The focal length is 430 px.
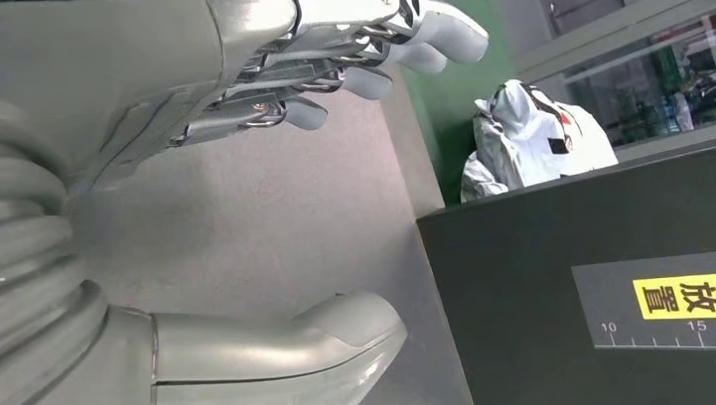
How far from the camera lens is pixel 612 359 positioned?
24.7 centimetres

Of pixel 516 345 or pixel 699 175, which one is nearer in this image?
pixel 699 175

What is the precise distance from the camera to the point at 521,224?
26.7 centimetres

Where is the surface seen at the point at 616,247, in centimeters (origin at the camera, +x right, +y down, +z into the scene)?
(14.3, 2.5, 23.4)

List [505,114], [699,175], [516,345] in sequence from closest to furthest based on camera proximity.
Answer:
[699,175] → [516,345] → [505,114]

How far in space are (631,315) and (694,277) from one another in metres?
0.038

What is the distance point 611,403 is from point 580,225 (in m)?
0.110

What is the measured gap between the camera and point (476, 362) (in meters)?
0.307

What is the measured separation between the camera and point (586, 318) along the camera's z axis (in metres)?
0.252

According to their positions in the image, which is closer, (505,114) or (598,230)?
(598,230)

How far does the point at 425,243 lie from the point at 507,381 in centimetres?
11.0

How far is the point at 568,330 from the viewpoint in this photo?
26.0 centimetres

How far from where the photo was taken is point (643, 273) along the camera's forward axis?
22.8cm

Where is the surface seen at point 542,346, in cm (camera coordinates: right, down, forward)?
(11.9, 9.3, 27.3)

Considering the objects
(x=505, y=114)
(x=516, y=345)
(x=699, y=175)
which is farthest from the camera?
(x=505, y=114)

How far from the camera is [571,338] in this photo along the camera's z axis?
0.853ft

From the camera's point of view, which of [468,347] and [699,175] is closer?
[699,175]

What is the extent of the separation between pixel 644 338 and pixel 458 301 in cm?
11.4

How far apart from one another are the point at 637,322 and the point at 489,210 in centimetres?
10.3

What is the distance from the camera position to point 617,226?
23.2 centimetres

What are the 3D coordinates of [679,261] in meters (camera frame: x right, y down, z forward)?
(0.165, 0.030, 0.216)

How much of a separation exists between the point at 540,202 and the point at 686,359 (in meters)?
0.111

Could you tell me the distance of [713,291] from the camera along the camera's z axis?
0.210 m
